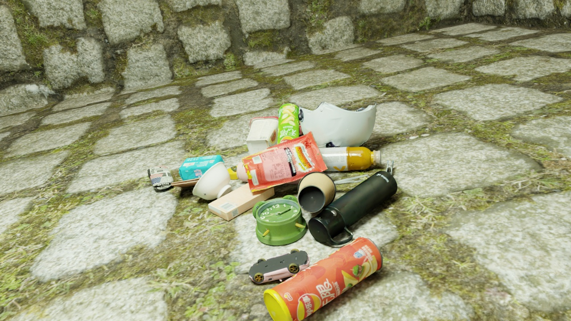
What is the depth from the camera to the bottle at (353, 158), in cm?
115.0
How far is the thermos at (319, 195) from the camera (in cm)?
93.9
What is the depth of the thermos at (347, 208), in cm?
91.8
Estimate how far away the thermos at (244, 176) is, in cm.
115.3
